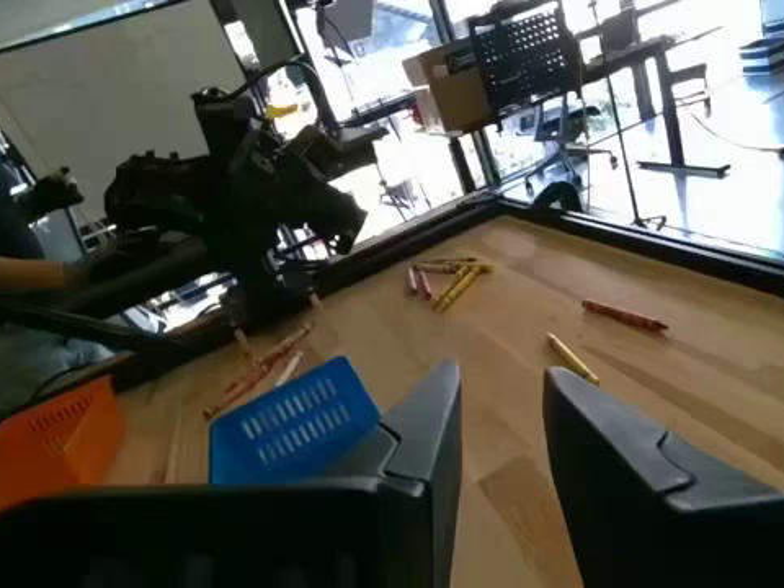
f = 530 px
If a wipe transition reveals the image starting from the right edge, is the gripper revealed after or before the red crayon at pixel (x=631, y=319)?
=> after
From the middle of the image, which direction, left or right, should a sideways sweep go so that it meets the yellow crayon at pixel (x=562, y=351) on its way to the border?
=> right
